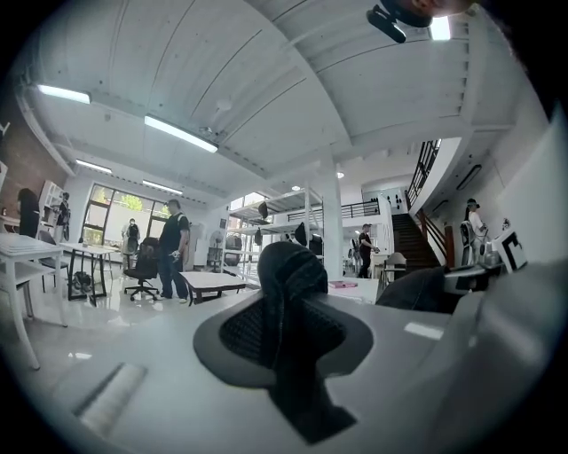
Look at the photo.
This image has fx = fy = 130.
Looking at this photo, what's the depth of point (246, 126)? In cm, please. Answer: 177.6 centimeters
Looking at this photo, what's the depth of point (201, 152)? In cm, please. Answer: 228.2 centimeters
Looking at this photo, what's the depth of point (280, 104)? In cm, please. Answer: 140.7 centimeters
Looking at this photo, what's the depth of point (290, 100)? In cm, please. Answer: 135.2 centimeters
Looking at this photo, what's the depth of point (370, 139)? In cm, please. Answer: 163.7 centimeters
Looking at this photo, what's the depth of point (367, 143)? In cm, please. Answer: 166.6 centimeters
